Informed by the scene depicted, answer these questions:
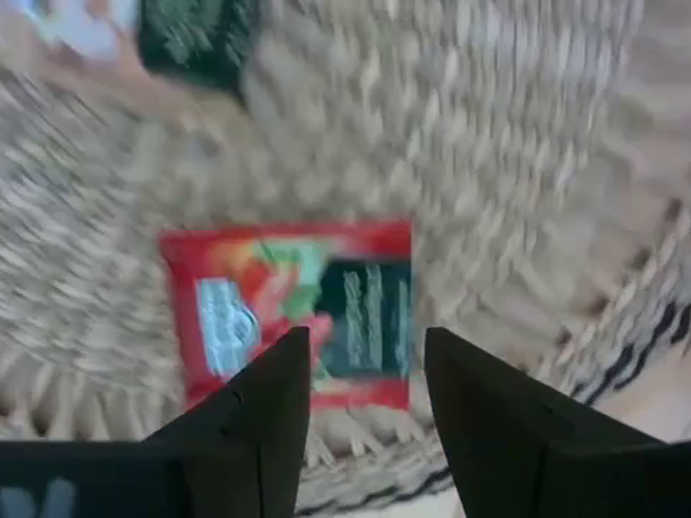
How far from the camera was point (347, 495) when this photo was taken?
0.573 ft

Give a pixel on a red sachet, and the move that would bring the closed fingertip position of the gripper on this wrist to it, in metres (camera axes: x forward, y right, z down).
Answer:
(254,271), offset (0.034, -0.034, -0.015)

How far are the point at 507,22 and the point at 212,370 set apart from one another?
13.6 cm

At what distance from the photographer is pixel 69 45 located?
0.121 meters

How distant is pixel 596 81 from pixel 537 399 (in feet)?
0.342

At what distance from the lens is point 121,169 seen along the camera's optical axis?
13.7 centimetres

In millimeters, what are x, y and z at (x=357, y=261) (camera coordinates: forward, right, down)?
(144, 4, 1)

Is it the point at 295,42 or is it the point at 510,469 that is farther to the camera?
the point at 295,42

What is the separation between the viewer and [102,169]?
5.39 inches

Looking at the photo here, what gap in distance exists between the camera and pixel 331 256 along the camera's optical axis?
144mm

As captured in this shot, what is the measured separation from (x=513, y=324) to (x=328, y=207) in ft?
0.237

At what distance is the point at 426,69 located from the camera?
132mm

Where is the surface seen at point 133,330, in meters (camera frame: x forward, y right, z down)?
(0.153, -0.071, 0.024)

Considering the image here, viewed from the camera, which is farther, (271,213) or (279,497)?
(271,213)

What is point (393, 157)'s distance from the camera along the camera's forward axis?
5.49 inches

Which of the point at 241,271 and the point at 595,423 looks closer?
the point at 595,423

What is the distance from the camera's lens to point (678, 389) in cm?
17.0

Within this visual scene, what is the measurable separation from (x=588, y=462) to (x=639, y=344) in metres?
0.130
